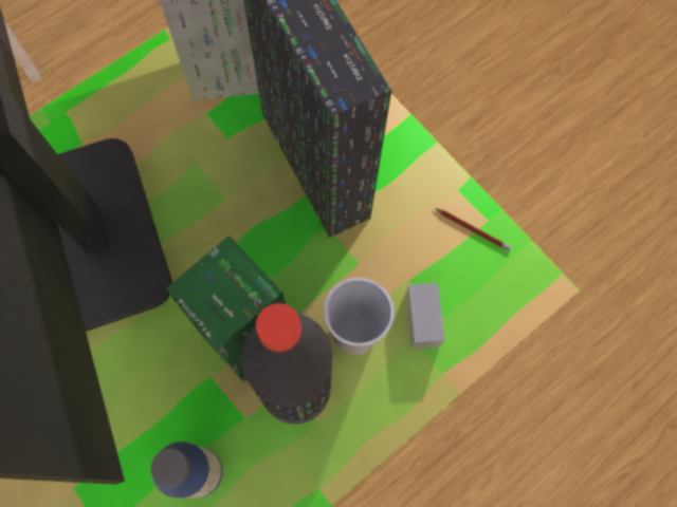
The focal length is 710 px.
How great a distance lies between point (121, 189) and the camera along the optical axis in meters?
0.83

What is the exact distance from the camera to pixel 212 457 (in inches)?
27.06

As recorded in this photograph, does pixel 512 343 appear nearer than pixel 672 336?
Yes

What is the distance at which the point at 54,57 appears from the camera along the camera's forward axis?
1.77m

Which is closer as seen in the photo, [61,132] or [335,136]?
[335,136]

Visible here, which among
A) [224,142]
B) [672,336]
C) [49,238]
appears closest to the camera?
[49,238]

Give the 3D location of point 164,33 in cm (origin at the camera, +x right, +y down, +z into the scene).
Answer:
(-22.3, -28.3, 90.9)

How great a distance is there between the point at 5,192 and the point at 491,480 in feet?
3.87

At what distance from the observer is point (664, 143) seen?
1.72 metres

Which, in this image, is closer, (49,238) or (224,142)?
(49,238)

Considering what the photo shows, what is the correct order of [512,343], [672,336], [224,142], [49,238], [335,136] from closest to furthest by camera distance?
[335,136] < [49,238] < [512,343] < [224,142] < [672,336]

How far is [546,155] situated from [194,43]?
1142 millimetres

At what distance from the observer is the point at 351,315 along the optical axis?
79.0 centimetres

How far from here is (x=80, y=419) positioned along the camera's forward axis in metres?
0.57

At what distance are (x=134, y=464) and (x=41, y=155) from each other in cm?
32.9

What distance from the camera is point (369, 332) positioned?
0.78 m

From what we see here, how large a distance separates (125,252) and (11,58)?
239 millimetres

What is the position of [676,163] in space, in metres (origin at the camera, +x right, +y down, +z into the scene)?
(0.812, -0.217, 1.706)

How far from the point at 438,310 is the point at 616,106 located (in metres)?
1.23

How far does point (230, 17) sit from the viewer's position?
29.07 inches

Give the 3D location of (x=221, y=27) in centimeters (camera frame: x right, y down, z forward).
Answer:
(-12.4, -24.0, 75.3)

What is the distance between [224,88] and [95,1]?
3.839ft

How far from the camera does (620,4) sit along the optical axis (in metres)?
1.85
